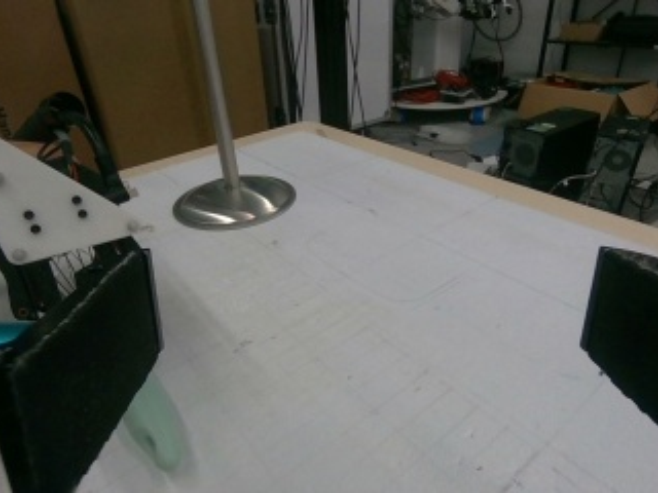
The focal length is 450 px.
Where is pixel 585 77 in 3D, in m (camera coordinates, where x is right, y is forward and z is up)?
(1.527, 2.670, 1.013)

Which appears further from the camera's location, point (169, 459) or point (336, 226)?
point (336, 226)

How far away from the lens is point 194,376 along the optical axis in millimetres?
303

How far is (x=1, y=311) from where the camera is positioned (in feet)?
1.242

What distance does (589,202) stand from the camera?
166.8 centimetres

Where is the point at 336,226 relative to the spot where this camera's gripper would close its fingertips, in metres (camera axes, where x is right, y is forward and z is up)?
(0.000, 0.363, 0.027)

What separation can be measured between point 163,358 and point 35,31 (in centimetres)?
151.3

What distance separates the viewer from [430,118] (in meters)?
2.964

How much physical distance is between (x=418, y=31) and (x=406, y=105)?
604 millimetres

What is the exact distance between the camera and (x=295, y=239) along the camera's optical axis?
18.01 inches

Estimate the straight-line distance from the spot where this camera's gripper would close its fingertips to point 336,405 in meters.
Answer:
0.189

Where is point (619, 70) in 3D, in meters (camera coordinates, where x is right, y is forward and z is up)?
(1.785, 2.747, 1.080)

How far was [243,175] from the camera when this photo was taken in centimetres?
59.3

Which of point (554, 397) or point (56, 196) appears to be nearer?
point (56, 196)

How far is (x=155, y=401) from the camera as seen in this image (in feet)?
0.881

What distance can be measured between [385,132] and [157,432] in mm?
2690

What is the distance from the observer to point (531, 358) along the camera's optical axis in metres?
0.301

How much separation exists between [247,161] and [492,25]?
3135mm

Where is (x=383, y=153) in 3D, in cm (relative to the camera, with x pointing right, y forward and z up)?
(8.0, 65.8, 13.8)

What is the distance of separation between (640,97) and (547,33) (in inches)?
35.33

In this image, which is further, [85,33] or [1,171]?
[85,33]

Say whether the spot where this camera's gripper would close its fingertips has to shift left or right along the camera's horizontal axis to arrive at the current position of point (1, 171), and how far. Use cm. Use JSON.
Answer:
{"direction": "left", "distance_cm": 15.1}

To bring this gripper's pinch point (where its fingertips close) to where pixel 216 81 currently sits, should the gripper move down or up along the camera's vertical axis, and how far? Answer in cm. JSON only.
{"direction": "up", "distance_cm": 18.1}

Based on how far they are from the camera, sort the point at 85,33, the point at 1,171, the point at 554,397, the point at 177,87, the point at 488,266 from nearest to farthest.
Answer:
the point at 1,171
the point at 554,397
the point at 488,266
the point at 85,33
the point at 177,87

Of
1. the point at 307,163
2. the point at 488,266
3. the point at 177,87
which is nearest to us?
the point at 488,266

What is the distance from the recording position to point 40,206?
20.3 cm

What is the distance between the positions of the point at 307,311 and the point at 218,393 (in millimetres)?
97
